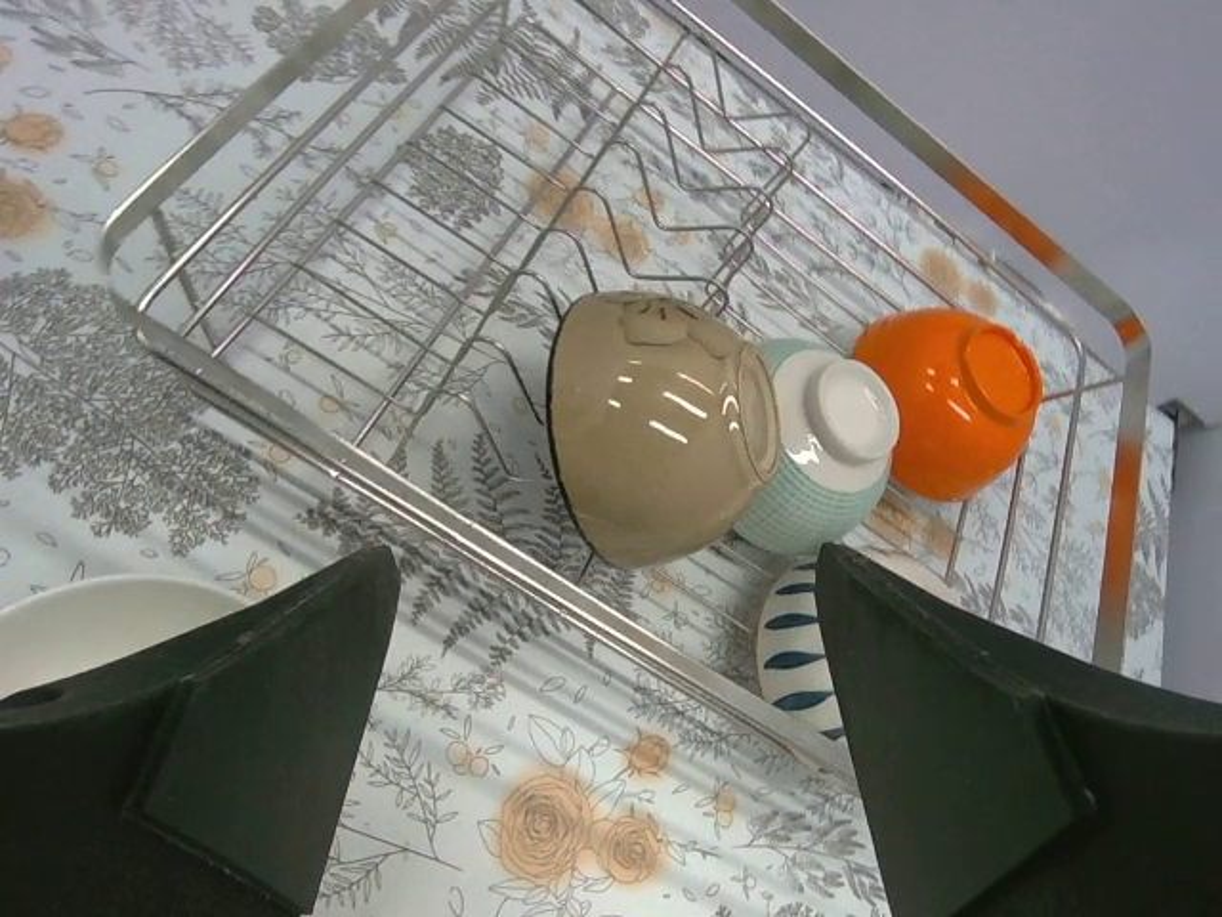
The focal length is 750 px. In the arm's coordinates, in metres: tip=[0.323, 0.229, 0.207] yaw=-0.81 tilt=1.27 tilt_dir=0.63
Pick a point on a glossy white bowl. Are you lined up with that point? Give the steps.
Glossy white bowl: at (73, 629)
Where the gripper would land if lowered straight down: (433, 662)
Offset right in the picture ~ -0.117 m
Offset up in the picture ~ -0.001 m
Picture right, in the arm's axes = (cos(yaw), sin(yaw)) = (cos(-0.81), sin(-0.81)) = (0.689, -0.724)
Picture up, in the arm's axes = (-sin(yaw), cos(yaw)) = (0.724, 0.689)
Move = offset right * picture right + offset up * picture up = -0.117 * (0.689, -0.724) + (-0.001) * (0.724, 0.689) = (-0.081, 0.084) m
New position = tip + move = (0.323, 0.229) + (-0.081, 0.084) = (0.242, 0.313) m
Length of the move = sqrt((-0.081)**2 + 0.084**2) = 0.117 m
Lined up (within 0.02 m)? 0.117 >= 0.02, so no
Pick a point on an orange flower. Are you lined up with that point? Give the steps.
Orange flower: at (545, 812)
Where the gripper would land if lowered straight down: (433, 662)
Offset right in the picture ~ 0.052 m
Offset up in the picture ~ -0.059 m
Picture right, in the arm's axes = (cos(yaw), sin(yaw)) = (cos(-0.81), sin(-0.81)) = (0.689, -0.724)
Picture up, in the arm's axes = (-sin(yaw), cos(yaw)) = (0.724, 0.689)
Move = offset right * picture right + offset up * picture up = 0.052 * (0.689, -0.724) + (-0.059) * (0.724, 0.689) = (-0.007, -0.078) m
New position = tip + move = (0.323, 0.229) + (-0.007, -0.078) = (0.316, 0.151) m
Length of the move = sqrt((-0.007)**2 + (-0.078)**2) = 0.078 m
Lined up (within 0.02 m)? 0.078 >= 0.02, so no
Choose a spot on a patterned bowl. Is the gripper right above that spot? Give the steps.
Patterned bowl: at (837, 411)
Where the gripper would land if lowered straight down: (433, 662)
Offset right in the picture ~ 0.154 m
Offset up in the picture ~ 0.106 m
Picture right, in the arm's axes = (cos(yaw), sin(yaw)) = (cos(-0.81), sin(-0.81)) = (0.689, -0.724)
Picture up, in the arm's axes = (-sin(yaw), cos(yaw)) = (0.724, 0.689)
Move = offset right * picture right + offset up * picture up = 0.154 * (0.689, -0.724) + 0.106 * (0.724, 0.689) = (0.183, -0.038) m
New position = tip + move = (0.323, 0.229) + (0.183, -0.038) = (0.506, 0.191) m
Length of the move = sqrt(0.183**2 + (-0.038)**2) = 0.187 m
Lined up (within 0.02 m)? 0.187 >= 0.02, so no
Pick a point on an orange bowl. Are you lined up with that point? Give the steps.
Orange bowl: at (965, 383)
Where the gripper would land if lowered straight down: (433, 662)
Offset right in the picture ~ 0.245 m
Offset up in the picture ~ 0.143 m
Picture right, in the arm's axes = (cos(yaw), sin(yaw)) = (cos(-0.81), sin(-0.81)) = (0.689, -0.724)
Picture up, in the arm's axes = (-sin(yaw), cos(yaw)) = (0.724, 0.689)
Move = offset right * picture right + offset up * picture up = 0.245 * (0.689, -0.724) + 0.143 * (0.724, 0.689) = (0.272, -0.079) m
New position = tip + move = (0.323, 0.229) + (0.272, -0.079) = (0.595, 0.150) m
Length of the move = sqrt(0.272**2 + (-0.079)**2) = 0.283 m
Lined up (within 0.02 m)? 0.283 >= 0.02, so no
